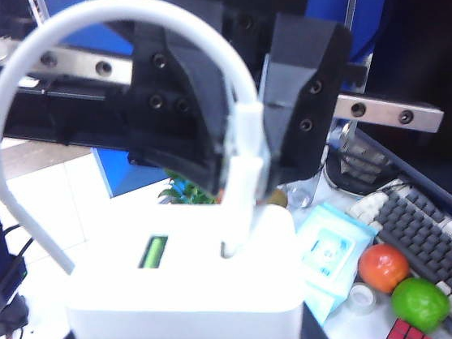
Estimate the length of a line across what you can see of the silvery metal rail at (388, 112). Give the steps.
Actual size ≈ 1.2 cm
Edge pixels: (387, 125), (390, 100)
Size in the image = sqrt((390 - 387)^2 + (125 - 100)^2) = 25 px
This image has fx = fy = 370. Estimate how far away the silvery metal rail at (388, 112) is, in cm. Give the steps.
Depth = focal length * actual size / size in the image = 370 * 1.2 / 25 = 17.8 cm
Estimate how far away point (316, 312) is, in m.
0.563
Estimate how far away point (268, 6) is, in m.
0.158
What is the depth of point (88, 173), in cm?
207.2
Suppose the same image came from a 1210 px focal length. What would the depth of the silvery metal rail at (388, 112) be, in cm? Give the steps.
Depth = focal length * actual size / size in the image = 1210 * 1.2 / 25 = 58.1 cm
